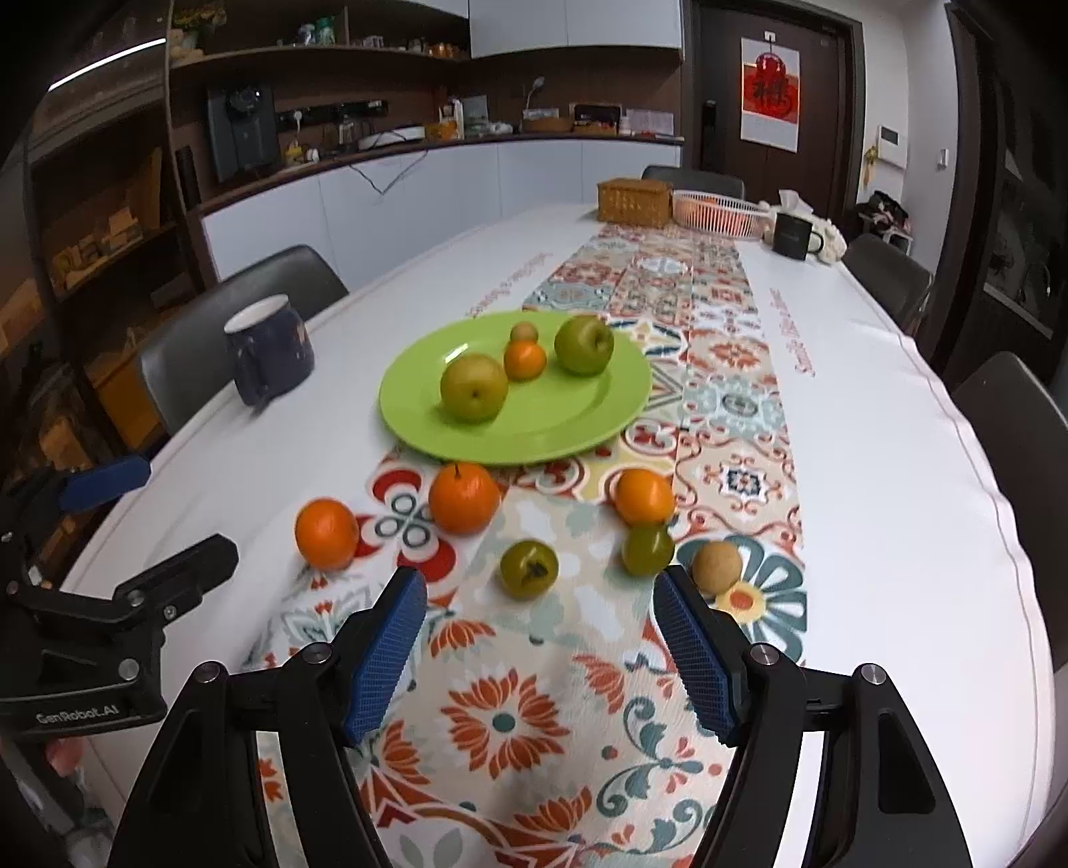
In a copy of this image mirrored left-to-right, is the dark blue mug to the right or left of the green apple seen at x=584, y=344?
Right.
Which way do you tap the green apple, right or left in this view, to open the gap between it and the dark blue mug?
Right.
